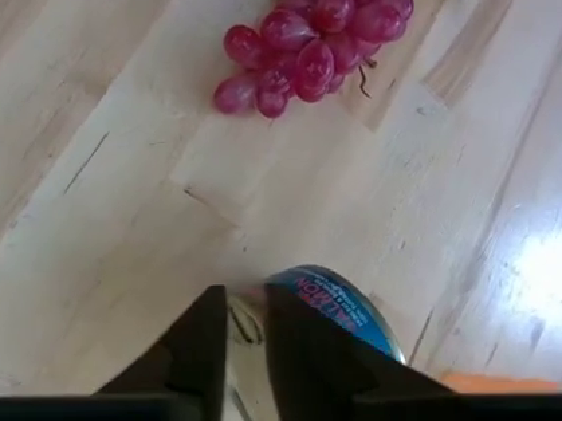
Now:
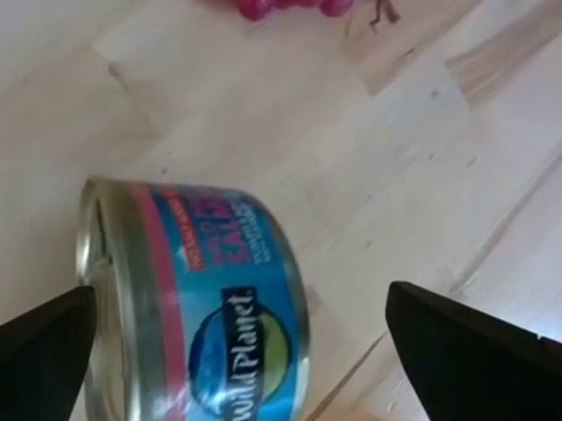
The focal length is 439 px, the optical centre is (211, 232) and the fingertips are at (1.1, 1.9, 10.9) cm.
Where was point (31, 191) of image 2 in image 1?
[162, 300]
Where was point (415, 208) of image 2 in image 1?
[429, 204]
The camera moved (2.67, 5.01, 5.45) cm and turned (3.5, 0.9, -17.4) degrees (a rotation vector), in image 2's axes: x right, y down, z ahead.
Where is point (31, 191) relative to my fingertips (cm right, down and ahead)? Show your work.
Match in image 1: (162, 300)
Lens distortion: small
Corrected for the turn = (162, 300) rotated by (-3.5, -0.9, 17.4) degrees = (132, 308)
Disparity in y = 308 - 191 = 117 px
Pixels from centre = 308 - 232 = 76 px
Depth = (focal length * move down - pixels from centre * move ahead) / disparity = (439 * 5.01 - 76 * 5.45) / 117 = (2199.39 - 414.2) / 117 = 1785.19 / 117 = 15.3 cm
Right of the camera = (x - centre x) * depth / focal length = (31 - 211) * 15.3 / 439 = -6.3 cm
Down from the camera = (y - centre y) * depth / focal length = (191 - 232) * 15.3 / 439 = -1.4 cm
Offset = (right, down, depth) - fingertips = (-6.3, -1.4, 15.3) - (1.1, 1.9, 10.9) = (-7.4, -3.3, 4.4) cm
Would closing now pinch that exact spot? no
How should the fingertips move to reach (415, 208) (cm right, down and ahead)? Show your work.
Match in image 1: (429, 204)
Lens distortion: small
Corrected for the turn = (429, 204) rotated by (-3.5, -0.9, 17.4) degrees = (415, 296)
Disparity in y = 296 - 208 = 88 px
Pixels from centre = 296 - 232 = 64 px
Depth = (focal length * move down - pixels from centre * move ahead) / disparity = (439 * 5.01 - 64 * 5.45) / 88 = (2199.39 - 348.8) / 88 = 1850.59 / 88 = 21.0 cm
Right of the camera: about 9.9 cm
Down from the camera: about -1.2 cm
Offset = (right, down, depth) - fingertips = (9.9, -1.2, 21.0) - (1.1, 1.9, 10.9) = (8.8, -3.1, 10.1) cm
Would closing now pinch that exact spot? no
